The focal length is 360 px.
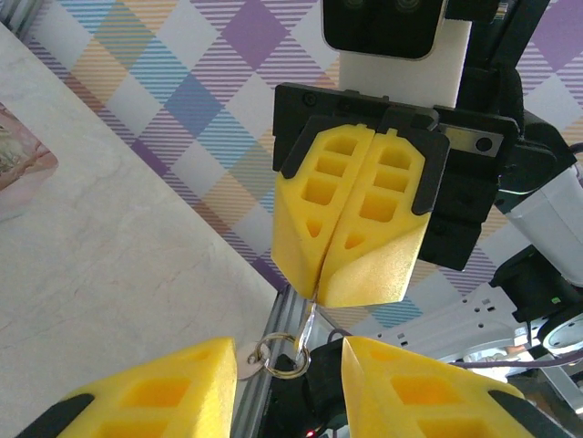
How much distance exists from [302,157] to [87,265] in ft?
1.318

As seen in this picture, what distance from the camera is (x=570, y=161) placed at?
23.6 centimetres

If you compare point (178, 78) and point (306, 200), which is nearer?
point (306, 200)

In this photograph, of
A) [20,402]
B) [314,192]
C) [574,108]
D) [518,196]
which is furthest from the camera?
[574,108]

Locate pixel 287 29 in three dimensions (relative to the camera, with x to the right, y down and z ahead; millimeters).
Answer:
(2, -328, 613)

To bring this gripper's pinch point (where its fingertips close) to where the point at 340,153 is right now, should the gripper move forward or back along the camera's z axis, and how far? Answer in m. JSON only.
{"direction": "forward", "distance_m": 0.029}

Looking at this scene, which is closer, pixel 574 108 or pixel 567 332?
pixel 567 332

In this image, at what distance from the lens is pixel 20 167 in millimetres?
341

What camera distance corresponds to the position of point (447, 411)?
5.9 centimetres

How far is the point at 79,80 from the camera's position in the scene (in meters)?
0.700

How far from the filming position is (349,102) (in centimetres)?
14.5

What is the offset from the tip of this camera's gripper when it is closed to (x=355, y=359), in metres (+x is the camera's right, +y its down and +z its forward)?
(0.014, -0.005, -0.016)

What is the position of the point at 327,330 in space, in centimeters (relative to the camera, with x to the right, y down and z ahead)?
(8.7, 23.3, 75.3)

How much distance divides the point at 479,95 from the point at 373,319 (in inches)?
26.06

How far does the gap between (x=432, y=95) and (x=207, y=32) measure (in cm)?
60.1

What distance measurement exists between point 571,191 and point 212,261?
1.640ft

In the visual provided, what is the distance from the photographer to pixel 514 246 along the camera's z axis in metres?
0.684

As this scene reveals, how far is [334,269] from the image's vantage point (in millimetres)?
96

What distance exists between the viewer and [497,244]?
687 millimetres

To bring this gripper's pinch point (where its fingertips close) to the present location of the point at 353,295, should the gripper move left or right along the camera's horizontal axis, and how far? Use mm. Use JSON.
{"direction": "right", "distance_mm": 19}

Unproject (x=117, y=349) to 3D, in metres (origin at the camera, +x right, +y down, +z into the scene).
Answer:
(-0.186, 0.141, 0.390)

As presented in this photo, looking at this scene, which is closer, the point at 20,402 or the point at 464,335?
the point at 20,402

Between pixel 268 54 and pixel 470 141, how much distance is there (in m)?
0.564

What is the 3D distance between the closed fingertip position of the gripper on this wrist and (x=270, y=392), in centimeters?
47.3

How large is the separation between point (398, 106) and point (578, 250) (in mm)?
284

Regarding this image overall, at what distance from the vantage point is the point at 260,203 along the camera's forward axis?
0.734 metres

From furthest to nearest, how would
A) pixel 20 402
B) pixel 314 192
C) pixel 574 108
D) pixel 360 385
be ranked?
pixel 574 108
pixel 20 402
pixel 314 192
pixel 360 385
